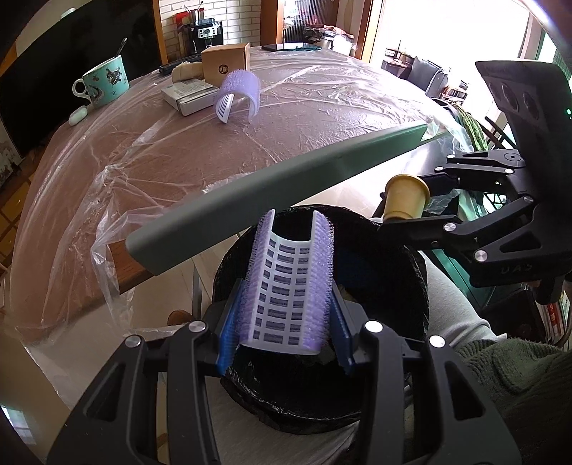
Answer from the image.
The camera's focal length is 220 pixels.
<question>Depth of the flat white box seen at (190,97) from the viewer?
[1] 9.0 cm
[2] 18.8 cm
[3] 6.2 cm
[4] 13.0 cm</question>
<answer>[2] 18.8 cm</answer>
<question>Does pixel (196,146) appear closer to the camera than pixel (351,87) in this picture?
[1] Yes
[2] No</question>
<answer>[1] Yes</answer>
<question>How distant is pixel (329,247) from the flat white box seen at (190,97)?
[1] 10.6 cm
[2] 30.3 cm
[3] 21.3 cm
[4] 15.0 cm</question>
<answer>[3] 21.3 cm</answer>
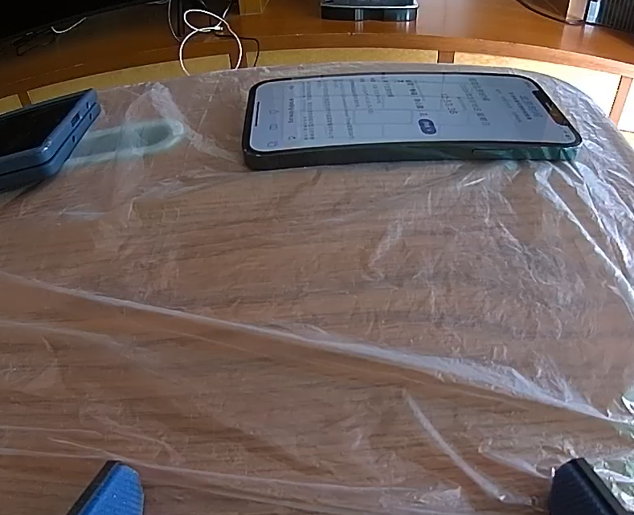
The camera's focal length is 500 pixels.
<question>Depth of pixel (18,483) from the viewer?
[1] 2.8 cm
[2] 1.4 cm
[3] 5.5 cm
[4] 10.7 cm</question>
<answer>[4] 10.7 cm</answer>
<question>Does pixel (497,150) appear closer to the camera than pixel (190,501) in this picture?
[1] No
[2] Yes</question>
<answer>[1] No</answer>
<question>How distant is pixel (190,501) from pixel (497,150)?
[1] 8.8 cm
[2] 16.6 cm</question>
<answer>[2] 16.6 cm</answer>
